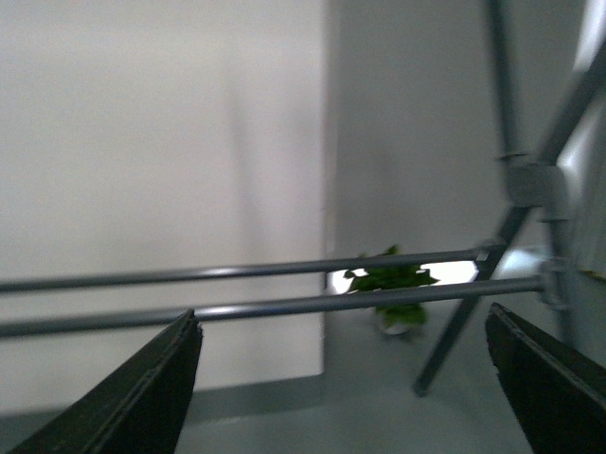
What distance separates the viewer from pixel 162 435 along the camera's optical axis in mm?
79

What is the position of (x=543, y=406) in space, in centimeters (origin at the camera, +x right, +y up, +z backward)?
(5.0, -3.6, -7.8)

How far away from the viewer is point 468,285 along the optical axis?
0.605 meters

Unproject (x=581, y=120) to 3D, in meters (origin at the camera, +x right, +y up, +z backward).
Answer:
(0.486, 0.195, -0.651)

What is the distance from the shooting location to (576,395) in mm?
69

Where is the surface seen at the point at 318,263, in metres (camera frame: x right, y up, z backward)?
(0.029, -0.060, -0.726)

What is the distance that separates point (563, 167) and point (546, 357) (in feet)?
2.537

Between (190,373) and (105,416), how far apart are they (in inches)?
1.13

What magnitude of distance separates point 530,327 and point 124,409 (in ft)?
0.280

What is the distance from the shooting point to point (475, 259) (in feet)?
2.638

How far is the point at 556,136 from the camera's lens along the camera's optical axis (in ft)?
2.209

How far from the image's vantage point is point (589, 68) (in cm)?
61.9

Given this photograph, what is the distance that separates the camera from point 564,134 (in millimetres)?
664

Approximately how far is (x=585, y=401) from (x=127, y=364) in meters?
0.087

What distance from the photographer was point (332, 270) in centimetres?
72.9

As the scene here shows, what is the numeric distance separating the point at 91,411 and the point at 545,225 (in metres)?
0.816

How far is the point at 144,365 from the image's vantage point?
2.99 inches
